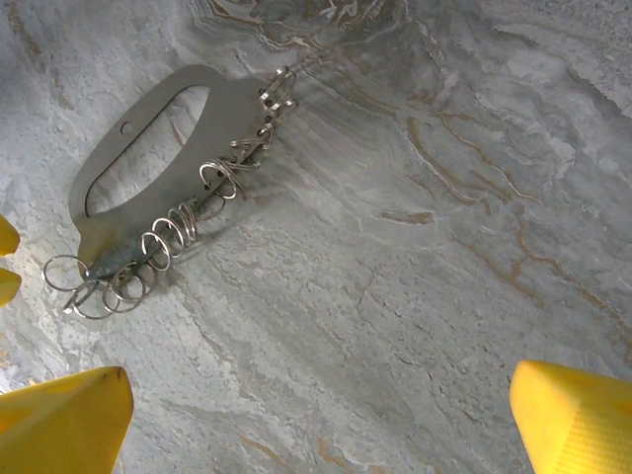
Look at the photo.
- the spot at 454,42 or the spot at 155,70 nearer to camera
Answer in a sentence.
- For the spot at 454,42 versus the spot at 155,70, closer to the camera is the spot at 454,42.
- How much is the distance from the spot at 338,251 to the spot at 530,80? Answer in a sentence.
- The 3D distance between the spot at 338,251 and the spot at 530,80 comes to 12.1 cm.
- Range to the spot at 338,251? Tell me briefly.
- The scene depth at the spot at 338,251 is 18.9 cm.
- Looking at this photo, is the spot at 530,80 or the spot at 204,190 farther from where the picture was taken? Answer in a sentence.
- Between the spot at 204,190 and the spot at 530,80, the one that lies farther from the camera is the spot at 204,190.
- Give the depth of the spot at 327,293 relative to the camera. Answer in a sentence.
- From the viewpoint of this photo, the spot at 327,293 is 18.7 cm away.
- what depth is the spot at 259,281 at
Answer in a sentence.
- The picture puts the spot at 259,281 at a depth of 19.6 cm.
